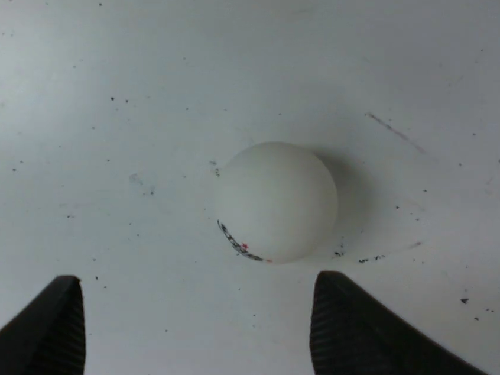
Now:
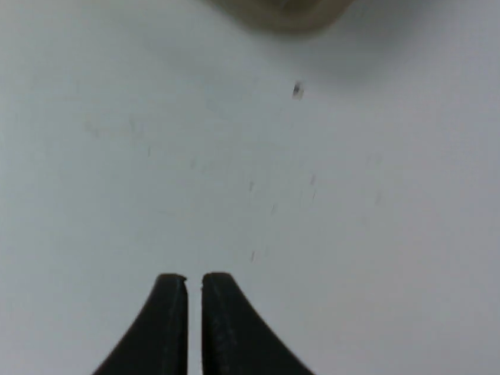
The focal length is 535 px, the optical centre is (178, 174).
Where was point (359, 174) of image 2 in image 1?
out of view
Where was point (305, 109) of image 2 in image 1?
out of view
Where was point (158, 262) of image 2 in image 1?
out of view
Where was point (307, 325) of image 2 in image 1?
out of view
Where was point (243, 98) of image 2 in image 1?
[454, 116]
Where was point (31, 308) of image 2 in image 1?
out of view
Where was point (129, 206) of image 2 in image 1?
[222, 339]
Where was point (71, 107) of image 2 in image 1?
[112, 154]
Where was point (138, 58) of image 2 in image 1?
[231, 48]
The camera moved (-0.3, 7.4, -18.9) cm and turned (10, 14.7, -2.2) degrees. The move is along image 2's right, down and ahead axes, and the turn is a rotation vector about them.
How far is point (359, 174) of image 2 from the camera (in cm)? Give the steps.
In image 1: out of view, so can't triangulate
Estimated depth ≈ 39.7 cm
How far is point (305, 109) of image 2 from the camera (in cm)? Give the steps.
In image 1: out of view, so can't triangulate
Estimated depth ≈ 40.2 cm
